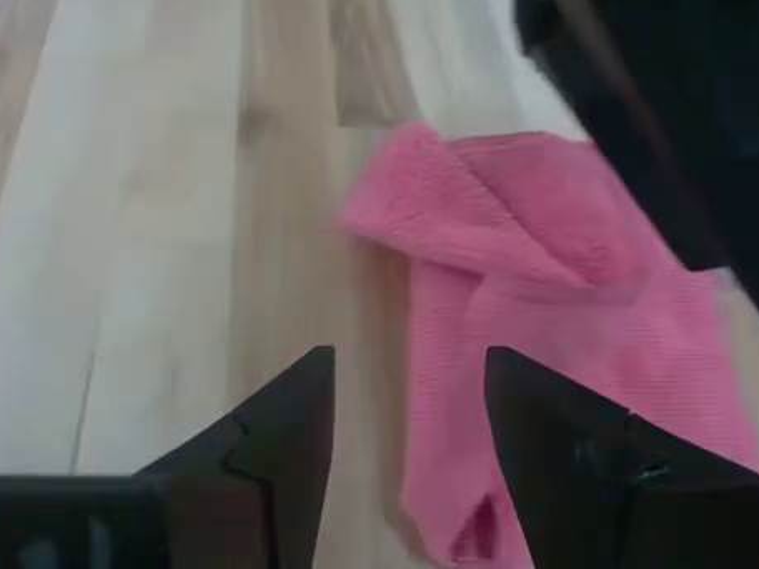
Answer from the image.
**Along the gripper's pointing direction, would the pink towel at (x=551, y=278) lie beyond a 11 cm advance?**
no

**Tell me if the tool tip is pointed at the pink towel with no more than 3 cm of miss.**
no

